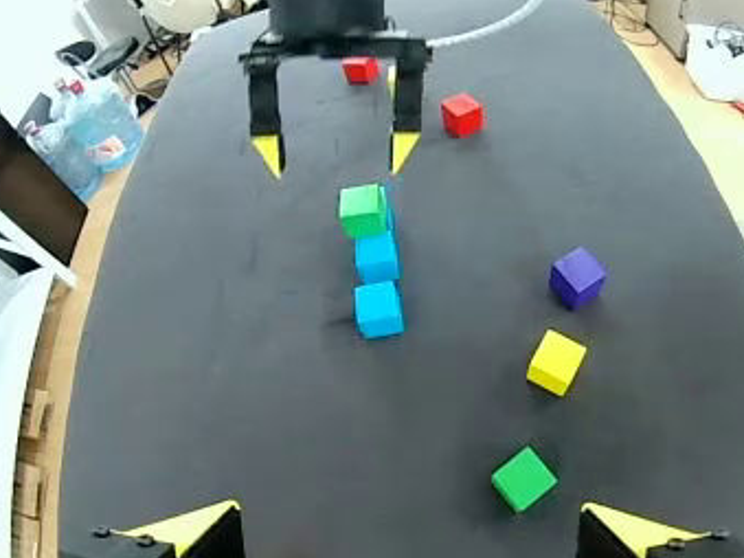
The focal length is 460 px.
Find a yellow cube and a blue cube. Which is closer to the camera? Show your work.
Yellow cube: at (558, 354), depth ≈ 30.5 cm
Blue cube: at (378, 299), depth ≈ 34.3 cm
Comparison: 30.5 < 34.3
Answer: yellow cube
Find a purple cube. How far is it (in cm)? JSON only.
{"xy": [578, 277], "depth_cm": 32.5}
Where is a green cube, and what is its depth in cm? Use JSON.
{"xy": [525, 475], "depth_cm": 27.8}
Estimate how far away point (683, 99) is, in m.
1.441
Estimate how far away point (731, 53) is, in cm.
126.5
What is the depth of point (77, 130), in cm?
150.8
